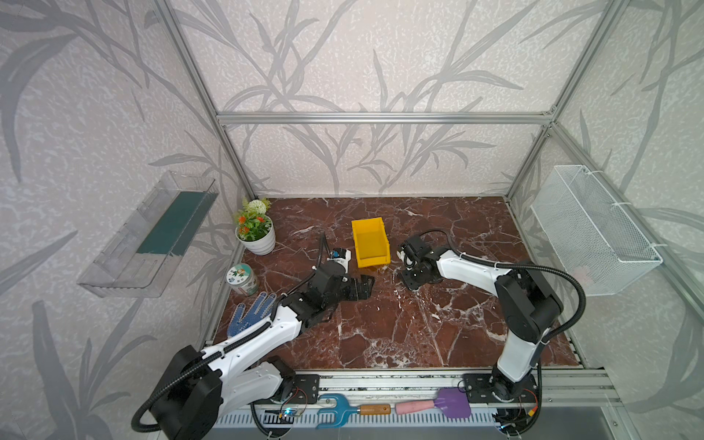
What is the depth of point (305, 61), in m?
0.84
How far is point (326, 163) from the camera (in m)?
1.15
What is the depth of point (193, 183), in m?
0.88
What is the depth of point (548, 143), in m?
1.02
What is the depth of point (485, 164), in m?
1.16
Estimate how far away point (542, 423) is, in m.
0.71
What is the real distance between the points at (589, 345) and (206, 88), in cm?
147.2
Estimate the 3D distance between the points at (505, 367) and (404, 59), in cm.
90.1
